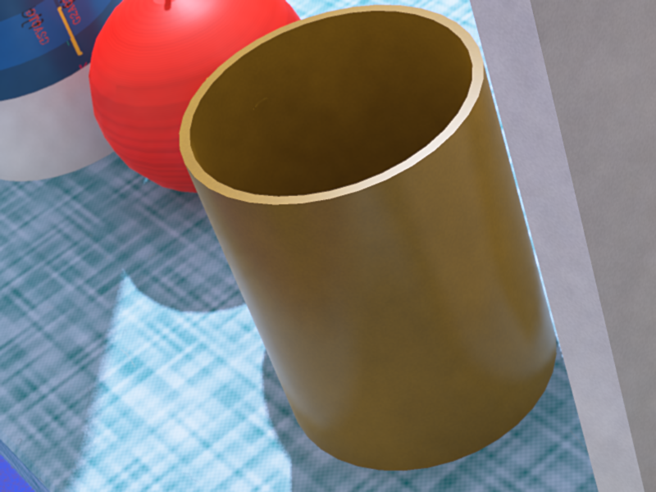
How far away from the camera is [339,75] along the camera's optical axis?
18.67 inches

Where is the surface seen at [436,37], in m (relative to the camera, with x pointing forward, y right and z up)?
(0.449, 0.031, 0.059)

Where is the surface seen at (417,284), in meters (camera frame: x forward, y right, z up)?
(0.421, 0.024, -0.010)

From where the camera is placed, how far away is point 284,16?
0.561m

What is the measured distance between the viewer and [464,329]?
43.7cm

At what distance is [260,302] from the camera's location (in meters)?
0.442

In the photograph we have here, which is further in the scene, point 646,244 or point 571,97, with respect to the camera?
point 646,244

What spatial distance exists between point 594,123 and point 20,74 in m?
0.313

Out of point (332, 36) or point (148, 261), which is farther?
point (148, 261)

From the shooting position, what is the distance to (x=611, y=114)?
345 millimetres

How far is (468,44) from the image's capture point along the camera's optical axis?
431mm

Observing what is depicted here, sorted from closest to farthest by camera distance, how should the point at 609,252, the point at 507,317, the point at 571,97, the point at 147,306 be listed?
the point at 571,97, the point at 609,252, the point at 507,317, the point at 147,306

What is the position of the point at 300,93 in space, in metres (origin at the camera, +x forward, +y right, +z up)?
(0.475, -0.008, 0.046)

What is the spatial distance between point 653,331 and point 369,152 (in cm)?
13.5

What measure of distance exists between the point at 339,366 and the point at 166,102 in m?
0.142

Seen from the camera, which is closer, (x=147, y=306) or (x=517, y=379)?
(x=517, y=379)

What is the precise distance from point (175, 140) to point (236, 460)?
4.72 inches

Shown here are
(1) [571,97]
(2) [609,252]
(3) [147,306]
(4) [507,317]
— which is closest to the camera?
(1) [571,97]

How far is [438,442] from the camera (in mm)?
460

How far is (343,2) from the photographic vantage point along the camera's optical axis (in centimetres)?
66.7

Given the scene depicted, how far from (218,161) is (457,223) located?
0.259 ft

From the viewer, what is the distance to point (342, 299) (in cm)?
42.2

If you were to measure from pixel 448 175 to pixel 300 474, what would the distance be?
0.389 feet
